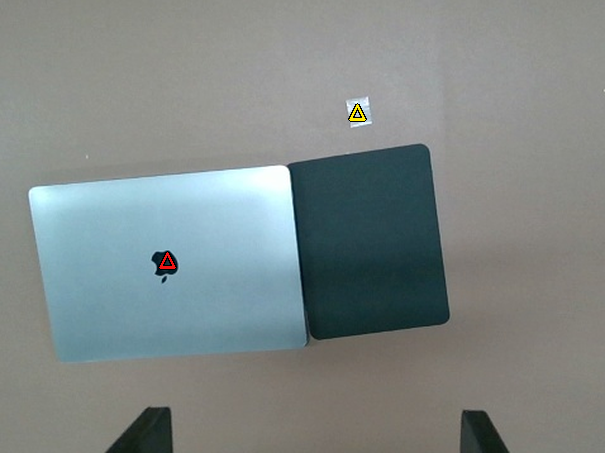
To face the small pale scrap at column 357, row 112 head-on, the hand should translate 20 mm right and 164 mm up.
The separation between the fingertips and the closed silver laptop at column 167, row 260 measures 434 mm.
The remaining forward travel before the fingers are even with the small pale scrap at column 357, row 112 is 387 mm.
